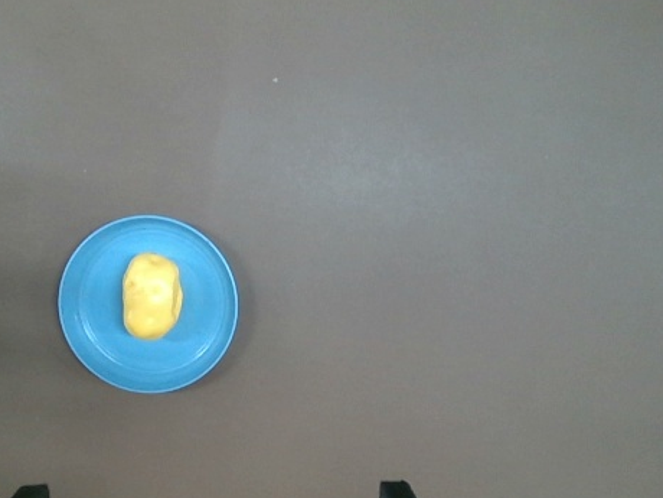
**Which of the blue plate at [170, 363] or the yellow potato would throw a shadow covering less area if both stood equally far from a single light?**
the yellow potato

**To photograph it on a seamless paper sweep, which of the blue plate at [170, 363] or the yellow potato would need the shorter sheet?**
the yellow potato

